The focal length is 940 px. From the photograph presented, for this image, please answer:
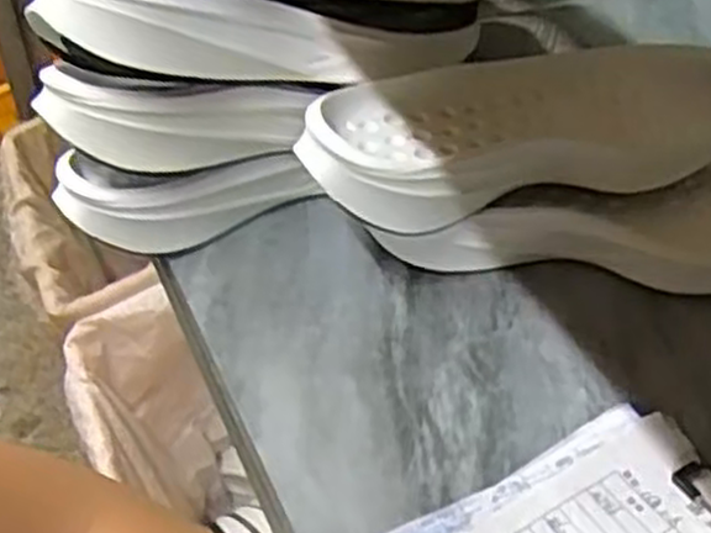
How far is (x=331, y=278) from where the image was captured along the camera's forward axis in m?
0.591

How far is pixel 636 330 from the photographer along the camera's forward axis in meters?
0.554

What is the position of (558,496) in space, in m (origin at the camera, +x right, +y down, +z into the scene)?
(0.097, 0.110, 0.447)

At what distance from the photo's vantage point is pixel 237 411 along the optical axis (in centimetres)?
51.3

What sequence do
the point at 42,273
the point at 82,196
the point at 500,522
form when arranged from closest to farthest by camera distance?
the point at 500,522 < the point at 82,196 < the point at 42,273

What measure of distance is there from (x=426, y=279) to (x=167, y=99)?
189mm

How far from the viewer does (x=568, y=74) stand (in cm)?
60.2

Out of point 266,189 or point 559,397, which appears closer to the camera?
point 559,397

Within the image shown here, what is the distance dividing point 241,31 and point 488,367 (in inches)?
9.30

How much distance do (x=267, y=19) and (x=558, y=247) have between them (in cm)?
21.8

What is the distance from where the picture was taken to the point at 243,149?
1.899 feet

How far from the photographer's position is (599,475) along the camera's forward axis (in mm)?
455

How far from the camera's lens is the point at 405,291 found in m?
0.580

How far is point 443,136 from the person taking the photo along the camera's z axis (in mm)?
563

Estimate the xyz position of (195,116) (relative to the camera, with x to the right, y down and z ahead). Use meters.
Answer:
(-0.093, -0.087, 0.551)

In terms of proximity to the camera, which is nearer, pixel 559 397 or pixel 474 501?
pixel 474 501

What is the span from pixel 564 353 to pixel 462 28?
0.763 ft

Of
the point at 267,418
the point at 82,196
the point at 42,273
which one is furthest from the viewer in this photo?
the point at 42,273

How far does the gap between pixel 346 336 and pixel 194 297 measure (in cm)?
9.6

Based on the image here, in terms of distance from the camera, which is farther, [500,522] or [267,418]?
[267,418]

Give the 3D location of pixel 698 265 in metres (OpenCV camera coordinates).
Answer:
(0.201, 0.000, 0.552)

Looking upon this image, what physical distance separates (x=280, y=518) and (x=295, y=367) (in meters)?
0.098

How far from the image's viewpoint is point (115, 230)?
575mm
